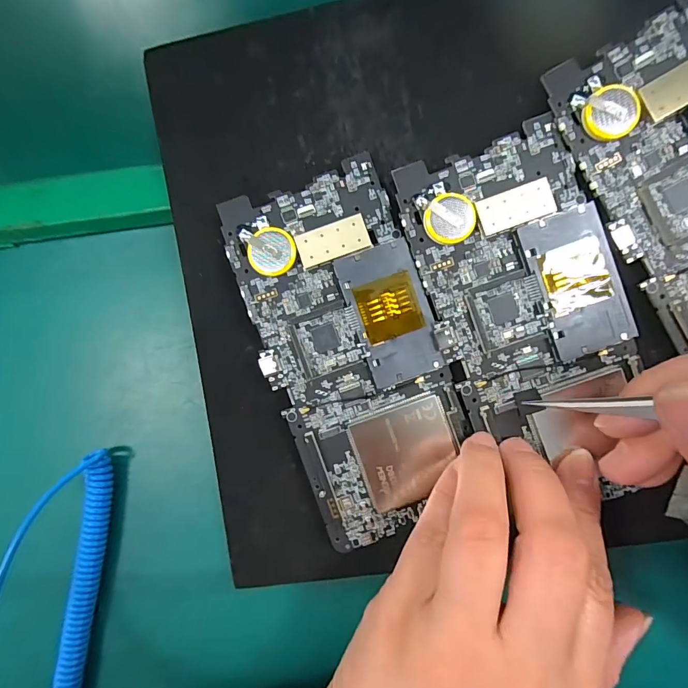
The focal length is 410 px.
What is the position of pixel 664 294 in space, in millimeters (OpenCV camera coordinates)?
(129, -20, 165)

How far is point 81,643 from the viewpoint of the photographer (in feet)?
0.648

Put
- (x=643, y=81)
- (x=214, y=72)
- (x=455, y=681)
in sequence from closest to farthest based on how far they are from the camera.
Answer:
(x=455, y=681)
(x=643, y=81)
(x=214, y=72)

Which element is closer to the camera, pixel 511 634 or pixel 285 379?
pixel 511 634

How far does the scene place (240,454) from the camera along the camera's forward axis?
0.192m

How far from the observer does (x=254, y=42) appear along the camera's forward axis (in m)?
0.181

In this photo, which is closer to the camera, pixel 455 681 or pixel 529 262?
pixel 455 681

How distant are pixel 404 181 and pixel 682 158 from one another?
10.8cm

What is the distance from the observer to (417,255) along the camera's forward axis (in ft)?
0.560

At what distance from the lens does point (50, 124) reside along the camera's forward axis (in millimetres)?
262

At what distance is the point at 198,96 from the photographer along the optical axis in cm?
18.3

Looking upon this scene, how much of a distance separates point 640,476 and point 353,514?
0.111 metres

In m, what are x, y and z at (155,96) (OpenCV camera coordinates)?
(-0.085, -0.111, 0.184)

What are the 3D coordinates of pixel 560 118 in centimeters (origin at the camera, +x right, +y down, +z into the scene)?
(8.7, -9.1, 16.5)

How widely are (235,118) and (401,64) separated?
0.250 feet

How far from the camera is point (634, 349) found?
0.169 meters

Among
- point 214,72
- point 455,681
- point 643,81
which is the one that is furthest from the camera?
point 214,72

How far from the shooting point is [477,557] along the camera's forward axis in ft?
0.412

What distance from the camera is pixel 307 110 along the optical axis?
18.2cm

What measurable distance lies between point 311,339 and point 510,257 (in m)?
0.089

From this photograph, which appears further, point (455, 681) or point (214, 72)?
point (214, 72)

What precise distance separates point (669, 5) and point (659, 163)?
0.060 metres

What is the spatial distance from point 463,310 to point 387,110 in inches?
3.69
